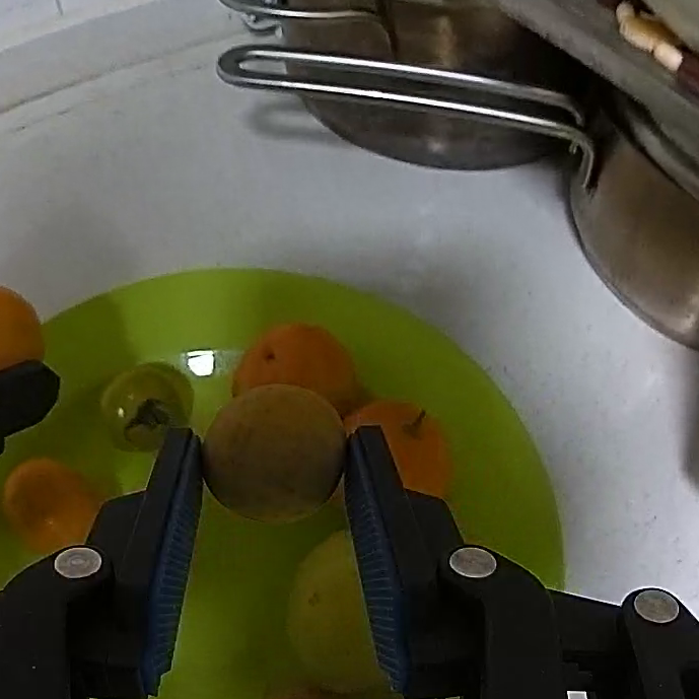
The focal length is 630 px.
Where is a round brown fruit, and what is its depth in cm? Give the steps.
Location: (272, 455)
Edge pixels: (203, 453), (343, 453)
Span in the image = 343 - 203 = 140 px
Physical span ~ 2.6 cm
Depth = focal length * physical span / span in the image = 630 * 2.6 / 140 = 11.7 cm
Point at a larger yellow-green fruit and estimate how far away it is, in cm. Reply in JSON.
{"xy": [328, 628], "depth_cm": 13.7}
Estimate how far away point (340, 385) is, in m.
0.195
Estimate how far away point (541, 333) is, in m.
0.245
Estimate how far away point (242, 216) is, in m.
0.301
